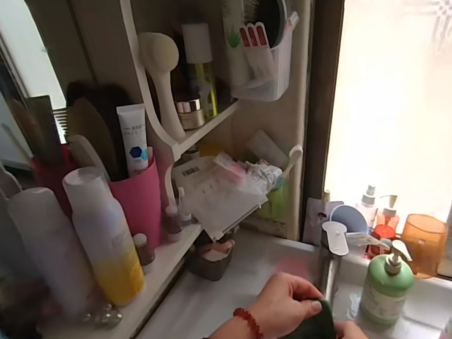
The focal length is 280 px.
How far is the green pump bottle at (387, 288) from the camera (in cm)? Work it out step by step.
Edge pixels: (404, 243), (371, 321)
Real size ~ 15.3 cm
Size in the image = sqrt((404 - 371)**2 + (321 - 243)**2) = 85 px
Distance = focal length * real size / size in the image = 280 * 15.3 / 85 = 50.4 cm
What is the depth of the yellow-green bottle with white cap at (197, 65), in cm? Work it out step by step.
Edge pixels: (194, 23), (207, 118)
Real size ~ 14.3 cm
Size in the image = sqrt((207 - 194)**2 + (118 - 23)**2) = 96 px
Distance = focal length * real size / size in the image = 280 * 14.3 / 96 = 41.7 cm
